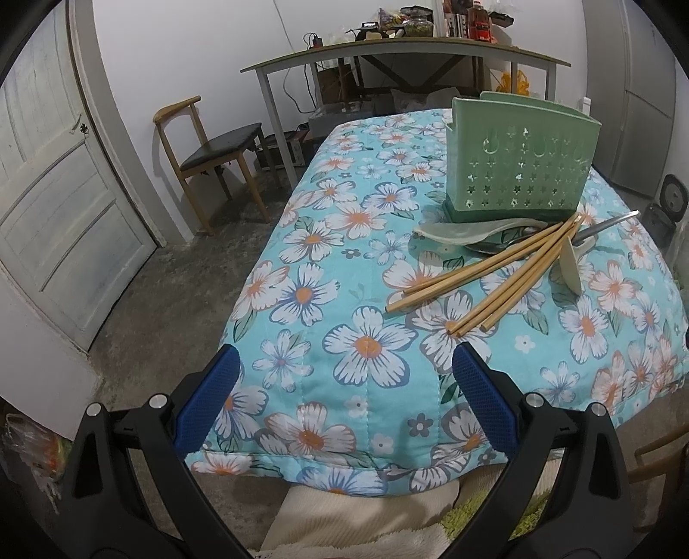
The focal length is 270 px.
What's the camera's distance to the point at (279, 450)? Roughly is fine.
18 cm
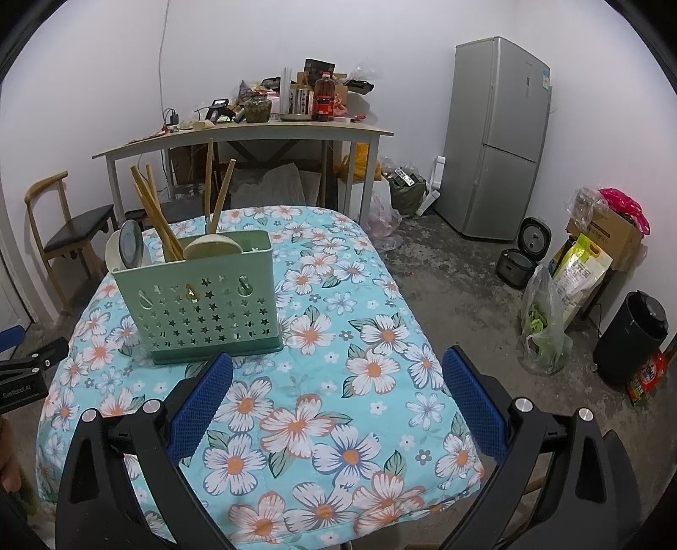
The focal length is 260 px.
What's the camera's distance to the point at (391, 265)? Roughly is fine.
145 cm
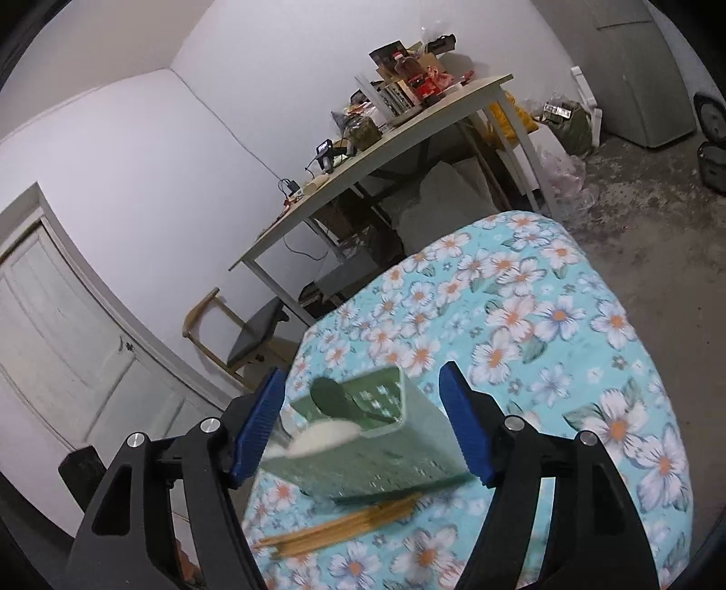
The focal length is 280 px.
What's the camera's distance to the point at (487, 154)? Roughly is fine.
130 cm
